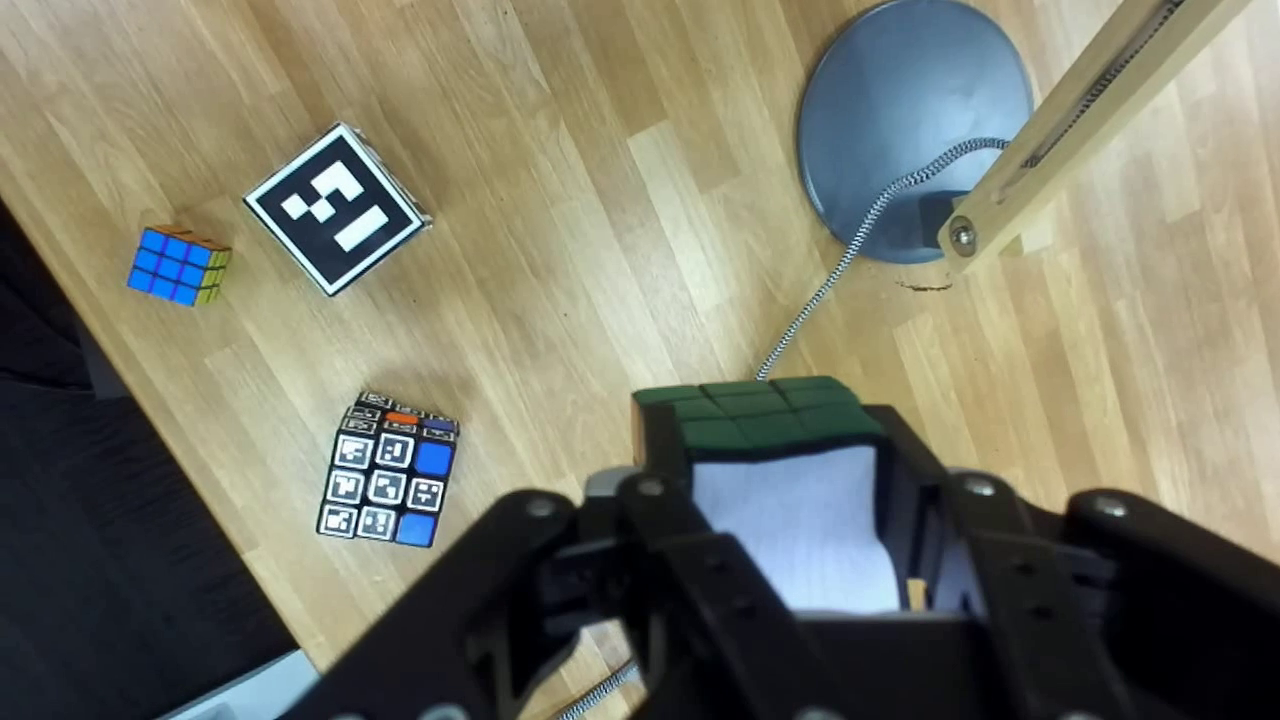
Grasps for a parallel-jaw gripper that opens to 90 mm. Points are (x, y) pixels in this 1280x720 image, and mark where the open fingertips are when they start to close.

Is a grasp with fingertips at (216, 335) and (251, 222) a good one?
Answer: No

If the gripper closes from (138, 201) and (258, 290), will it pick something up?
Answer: Yes

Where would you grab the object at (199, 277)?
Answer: [[132, 242], [244, 283]]

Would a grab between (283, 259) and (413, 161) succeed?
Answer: Yes

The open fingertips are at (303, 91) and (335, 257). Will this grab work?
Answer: No

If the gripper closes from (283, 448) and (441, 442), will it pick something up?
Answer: No

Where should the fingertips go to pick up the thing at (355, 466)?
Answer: [[315, 450], [468, 479]]

